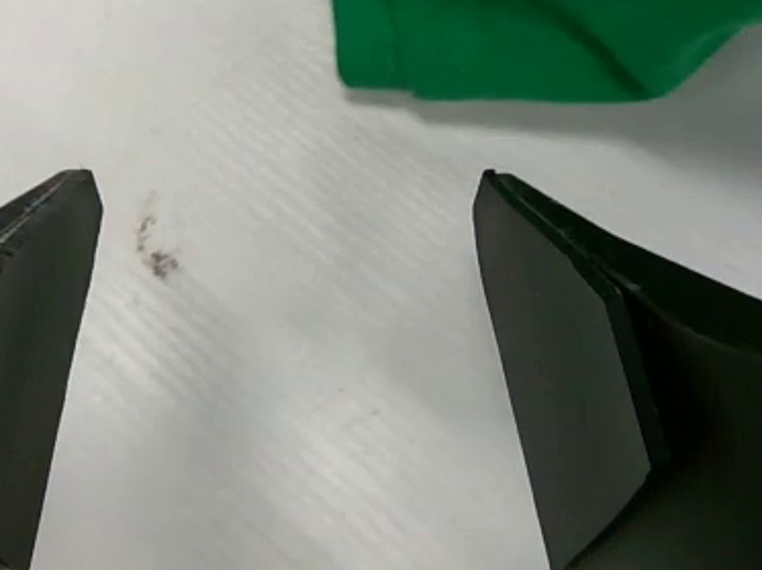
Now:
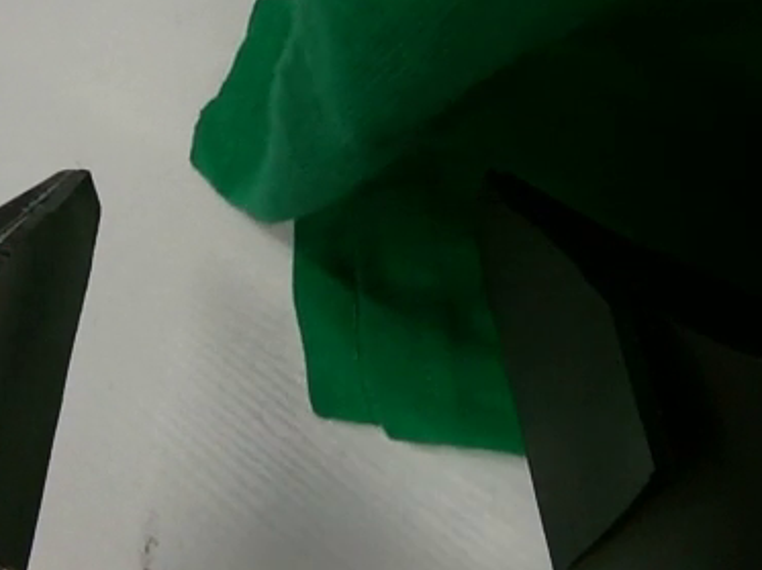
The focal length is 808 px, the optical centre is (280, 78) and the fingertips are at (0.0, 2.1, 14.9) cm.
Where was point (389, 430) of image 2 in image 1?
[418, 92]
